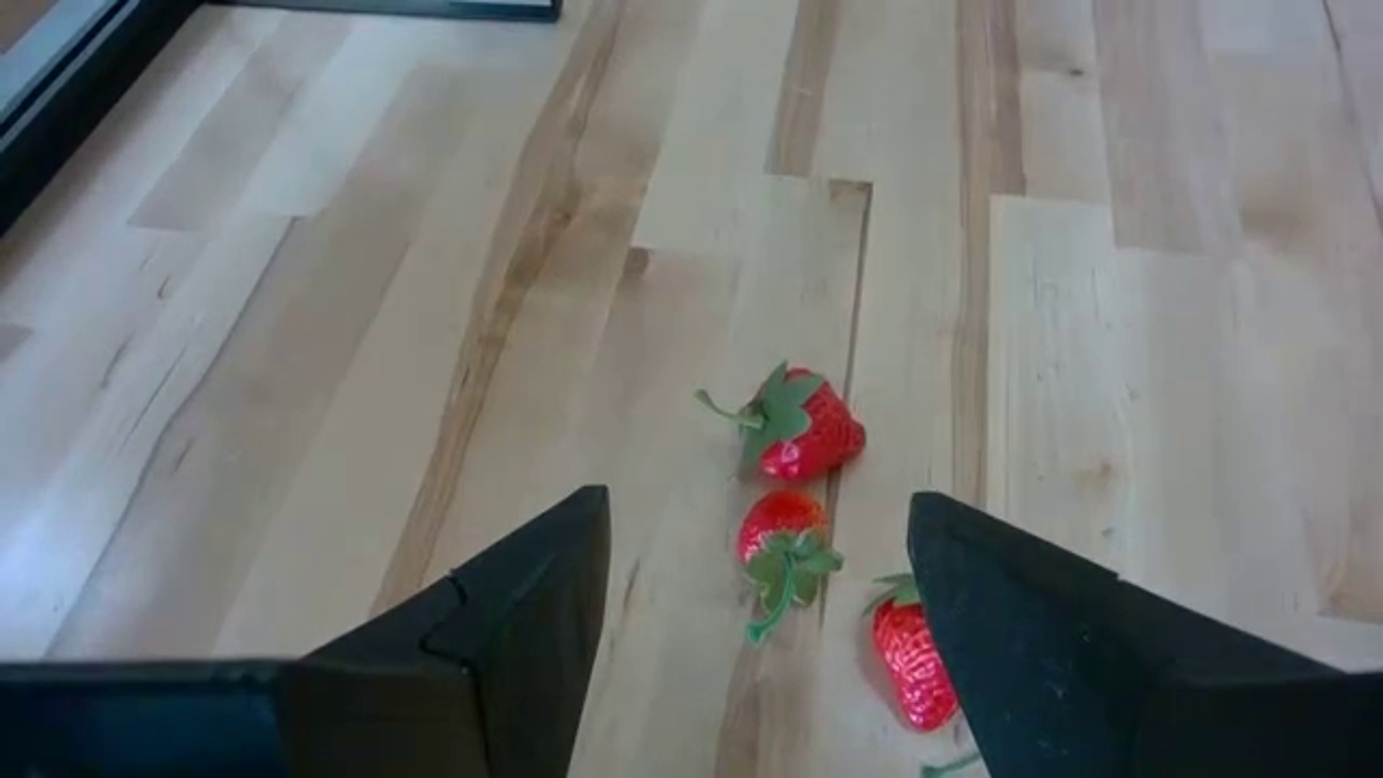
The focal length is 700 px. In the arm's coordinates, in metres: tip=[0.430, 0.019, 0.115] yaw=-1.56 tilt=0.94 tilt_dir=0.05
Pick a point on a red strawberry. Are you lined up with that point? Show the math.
Red strawberry: at (904, 645)
Going straight down, the gripper lands at: (757, 665)
Error right in the image ≈ 0.034 m
Error up in the image ≈ -0.001 m
Image right, in the arm's axes = (cos(yaw), sin(yaw)) = (cos(-1.56), sin(-1.56)) = (0.011, -1.000)
Image up, in the arm's axes = (-sin(yaw), cos(yaw)) = (1.000, 0.011)
Move = error right × image right + error up × image up = 0.034 × (0.011, -1.000) + (-0.001) × (1.000, 0.011) = (-0.001, -0.034) m
Goal = tip + move = (0.430, 0.019) + (-0.001, -0.034) = (0.429, -0.015) m
Length of the move = √((-0.001)² + (-0.034)²) = 0.034 m
Lined up (within 0.02 m)? 0.034 ≥ 0.02, so no
